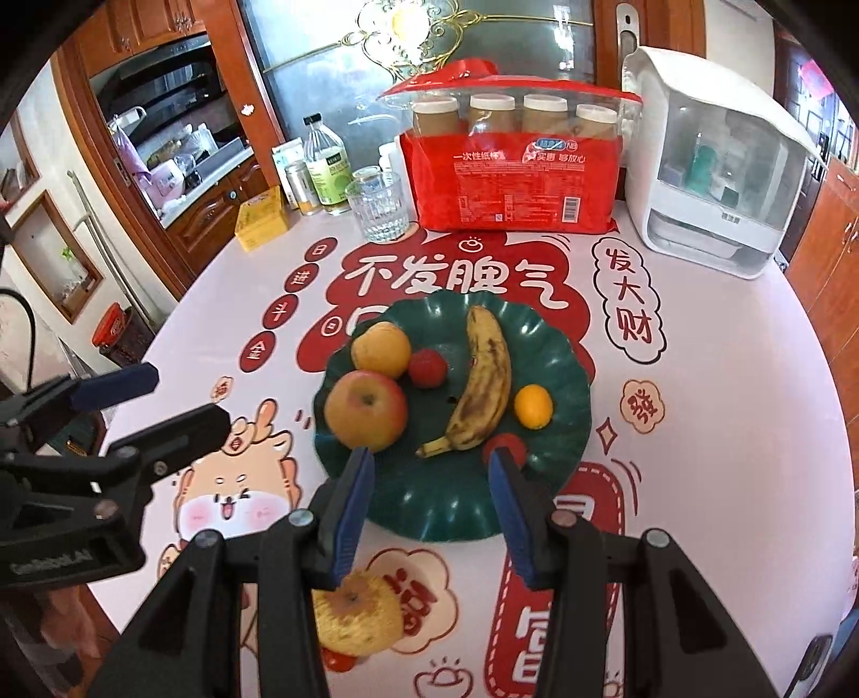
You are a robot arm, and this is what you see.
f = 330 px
Is the measured width of the small red tomato @ 428,366 above 3 in? Answer yes or no. no
Image question: is the small red tomato @ 428,366 up or down from the green plate @ 439,497? up
Using the wrist camera's axes, express the position of the green plate @ 439,497 relative to the orange @ 532,406 as left/right, up/down and forward/back distances. 2.8 in left, 2.8 in down, 0.3 in back
